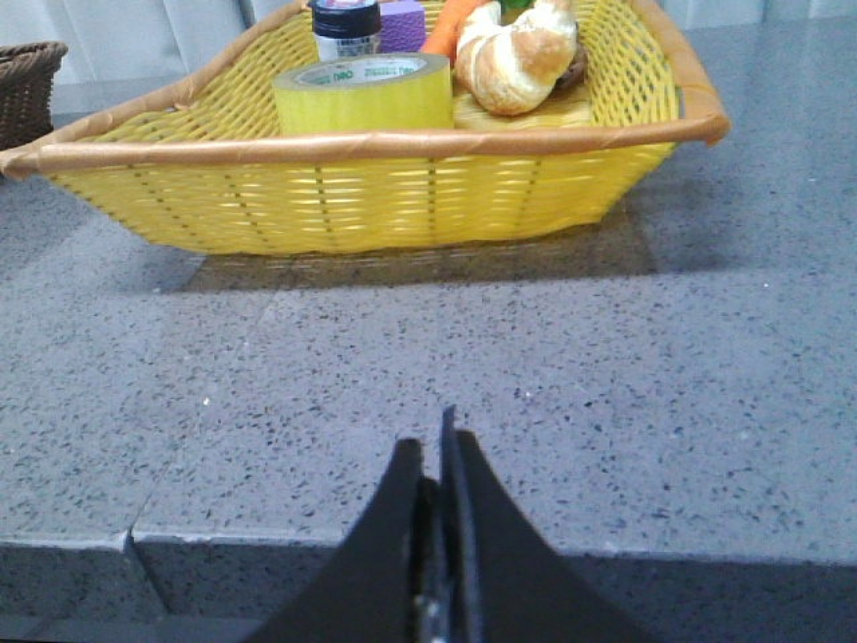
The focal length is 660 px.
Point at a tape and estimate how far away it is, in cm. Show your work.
Pixel: (391, 90)
Edges: (275, 97), (450, 89)
Apparent size = sqrt((450 - 275)^2 + (97 - 89)^2) = 175 px
True size ≈ 10.4 cm
Distance from the camera = focal length * true size / apparent size = 660 * 10.4 / 175 = 39.2 cm
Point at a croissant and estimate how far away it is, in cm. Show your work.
Pixel: (510, 66)
Edges: (457, 57), (573, 57)
Apparent size = 573 - 457 = 116 px
True size ≈ 8.3 cm
Distance from the camera = focal length * true size / apparent size = 660 * 8.3 / 116 = 47.2 cm
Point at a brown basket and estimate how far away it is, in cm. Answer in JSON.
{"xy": [28, 66], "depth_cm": 52.2}
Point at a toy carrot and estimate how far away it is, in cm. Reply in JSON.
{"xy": [442, 40], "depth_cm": 50.5}
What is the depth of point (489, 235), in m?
0.31
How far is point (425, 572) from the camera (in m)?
0.09
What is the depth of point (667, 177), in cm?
36.9
